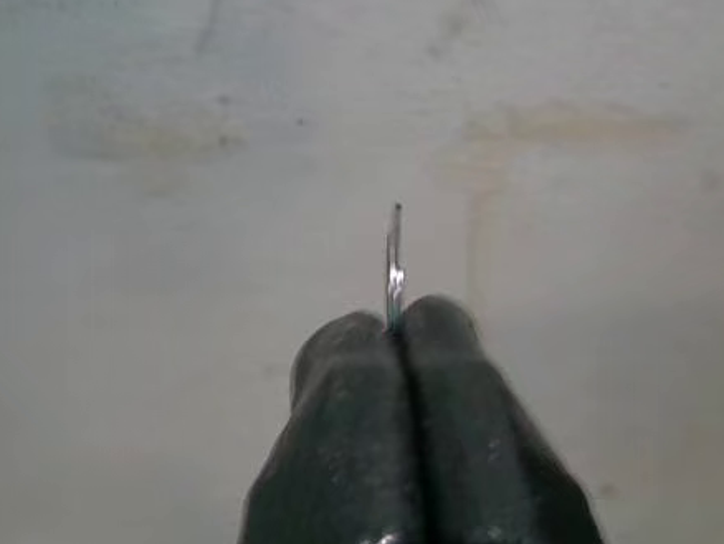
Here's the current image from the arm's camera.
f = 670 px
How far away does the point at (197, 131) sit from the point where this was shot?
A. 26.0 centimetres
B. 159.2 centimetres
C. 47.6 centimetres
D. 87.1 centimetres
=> C. 47.6 centimetres
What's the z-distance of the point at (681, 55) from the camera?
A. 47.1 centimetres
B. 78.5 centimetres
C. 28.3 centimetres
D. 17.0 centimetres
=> A. 47.1 centimetres
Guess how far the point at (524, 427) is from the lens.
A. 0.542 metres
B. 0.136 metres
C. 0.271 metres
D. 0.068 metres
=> D. 0.068 metres
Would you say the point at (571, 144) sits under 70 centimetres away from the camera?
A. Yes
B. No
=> A. Yes
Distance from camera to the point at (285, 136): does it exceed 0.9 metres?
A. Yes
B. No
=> B. No
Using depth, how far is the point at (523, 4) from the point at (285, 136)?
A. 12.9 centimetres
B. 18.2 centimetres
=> B. 18.2 centimetres
